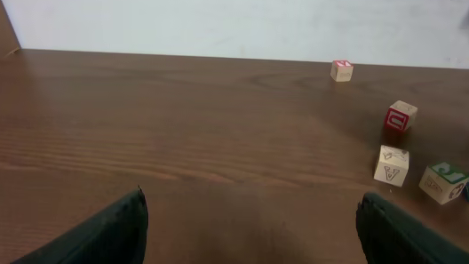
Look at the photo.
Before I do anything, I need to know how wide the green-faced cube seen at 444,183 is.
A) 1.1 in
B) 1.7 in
B) 1.7 in
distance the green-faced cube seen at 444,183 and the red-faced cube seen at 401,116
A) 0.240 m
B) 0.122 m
B) 0.122 m
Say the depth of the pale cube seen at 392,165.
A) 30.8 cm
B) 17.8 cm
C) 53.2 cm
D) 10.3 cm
A) 30.8 cm
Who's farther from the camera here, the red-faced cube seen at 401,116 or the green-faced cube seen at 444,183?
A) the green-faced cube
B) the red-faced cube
B) the red-faced cube
